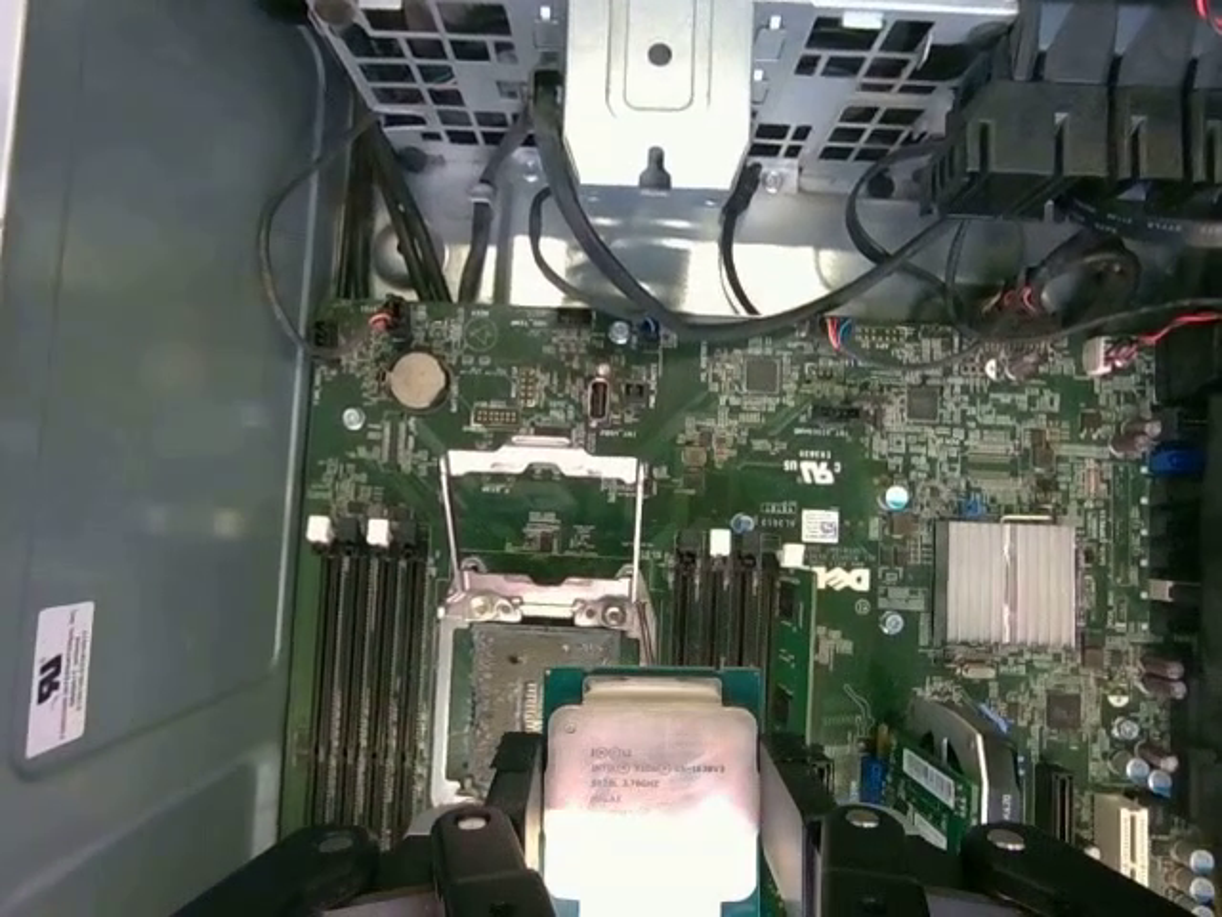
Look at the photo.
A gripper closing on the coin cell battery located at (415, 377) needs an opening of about 2.2cm.
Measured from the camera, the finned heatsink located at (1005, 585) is 25.5cm away.
